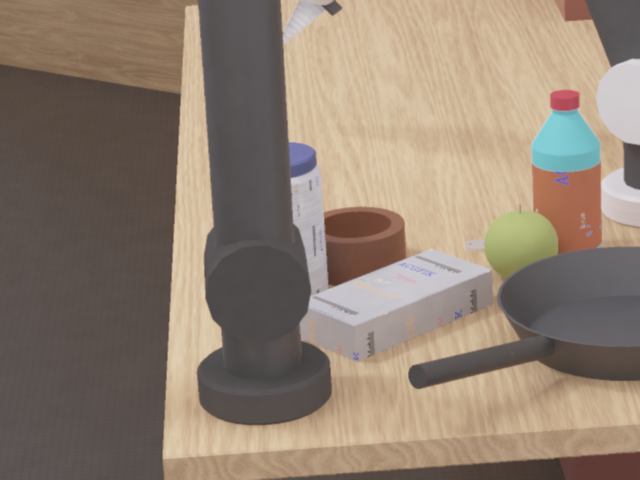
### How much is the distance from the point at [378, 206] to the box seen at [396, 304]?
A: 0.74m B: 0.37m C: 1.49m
B

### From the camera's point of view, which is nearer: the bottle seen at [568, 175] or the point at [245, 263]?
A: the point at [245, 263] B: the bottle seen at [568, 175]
A

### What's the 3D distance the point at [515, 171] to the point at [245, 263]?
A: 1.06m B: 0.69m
B

